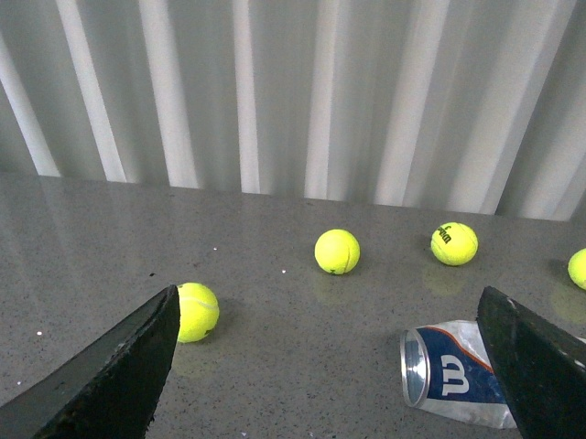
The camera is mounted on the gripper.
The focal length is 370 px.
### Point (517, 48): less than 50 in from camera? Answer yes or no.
Yes

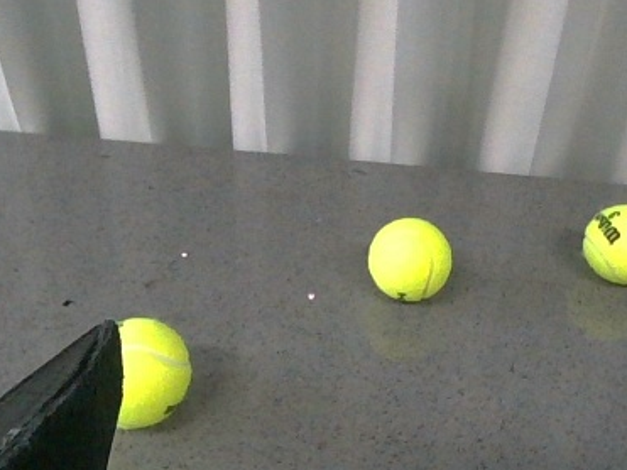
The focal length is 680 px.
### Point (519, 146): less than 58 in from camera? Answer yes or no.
Yes

